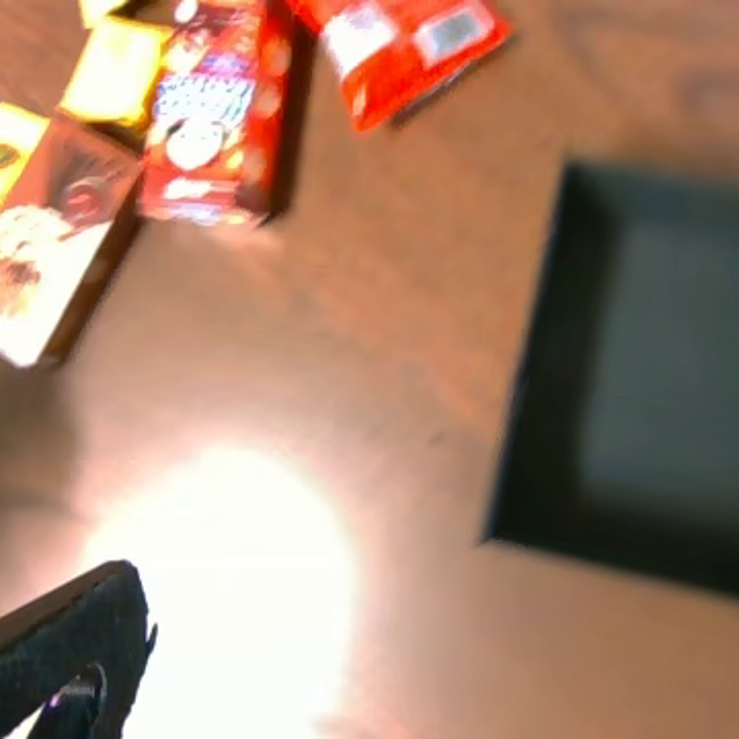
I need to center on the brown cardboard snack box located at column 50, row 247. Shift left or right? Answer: left
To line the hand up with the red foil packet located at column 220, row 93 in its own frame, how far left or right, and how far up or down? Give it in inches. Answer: left by 5.7 inches, up by 2.2 inches
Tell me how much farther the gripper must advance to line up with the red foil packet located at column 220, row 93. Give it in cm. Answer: 35.6 centimetres
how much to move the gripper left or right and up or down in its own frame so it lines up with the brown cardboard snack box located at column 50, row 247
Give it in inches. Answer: left by 10.1 inches, down by 1.3 inches
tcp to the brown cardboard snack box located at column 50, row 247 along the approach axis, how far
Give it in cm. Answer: 33.4 centimetres
